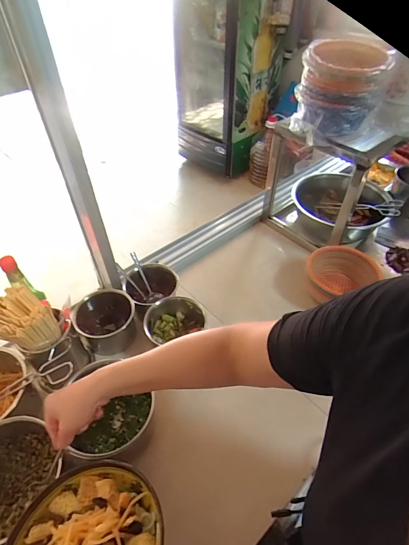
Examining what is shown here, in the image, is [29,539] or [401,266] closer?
[29,539]

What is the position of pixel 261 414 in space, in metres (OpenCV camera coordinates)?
(0.120, 0.299, 0.699)

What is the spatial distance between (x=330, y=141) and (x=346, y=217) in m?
0.225

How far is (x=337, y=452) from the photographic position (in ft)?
1.003

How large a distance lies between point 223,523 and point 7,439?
0.413 m

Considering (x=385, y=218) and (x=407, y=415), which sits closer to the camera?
(x=407, y=415)

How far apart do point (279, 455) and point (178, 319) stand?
1.191 feet

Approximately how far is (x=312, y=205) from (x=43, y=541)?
3.945 feet

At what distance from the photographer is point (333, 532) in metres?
0.302

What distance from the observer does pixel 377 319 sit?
0.899ft

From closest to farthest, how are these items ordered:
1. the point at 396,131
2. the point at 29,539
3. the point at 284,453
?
the point at 29,539, the point at 284,453, the point at 396,131

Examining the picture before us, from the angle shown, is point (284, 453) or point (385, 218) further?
point (385, 218)

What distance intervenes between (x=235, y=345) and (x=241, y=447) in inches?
12.09

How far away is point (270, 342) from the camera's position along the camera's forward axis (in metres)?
0.399

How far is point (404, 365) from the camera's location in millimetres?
254

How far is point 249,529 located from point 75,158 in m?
0.710

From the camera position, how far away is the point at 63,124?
53.6 centimetres

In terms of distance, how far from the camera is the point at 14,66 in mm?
477

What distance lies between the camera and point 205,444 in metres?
0.656

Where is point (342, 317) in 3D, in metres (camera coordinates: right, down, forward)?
(0.130, 0.042, 0.314)

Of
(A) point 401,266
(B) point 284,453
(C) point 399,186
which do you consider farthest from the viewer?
(C) point 399,186

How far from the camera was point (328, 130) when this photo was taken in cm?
84.4

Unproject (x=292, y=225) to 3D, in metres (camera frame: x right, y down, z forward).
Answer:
(0.304, -0.161, 1.143)
